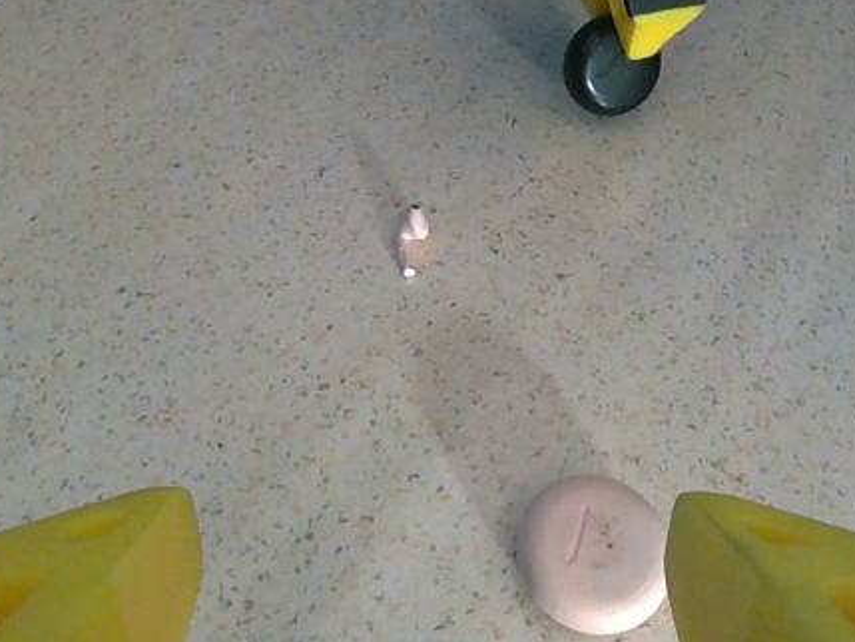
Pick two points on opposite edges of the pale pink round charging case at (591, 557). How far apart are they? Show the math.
Real size ~ 4.7 cm
Edges: (591, 477), (591, 635)
Size in the image = 635 - 477 = 158 px
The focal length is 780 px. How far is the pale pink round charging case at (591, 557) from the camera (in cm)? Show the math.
Depth = focal length * real size / size in the image = 780 * 4.7 / 158 = 23.2 cm
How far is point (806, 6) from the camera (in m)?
0.459
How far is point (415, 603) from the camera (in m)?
0.254
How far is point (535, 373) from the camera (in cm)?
30.8
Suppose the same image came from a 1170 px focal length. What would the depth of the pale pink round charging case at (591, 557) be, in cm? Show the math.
Depth = focal length * real size / size in the image = 1170 * 4.7 / 158 = 34.8 cm
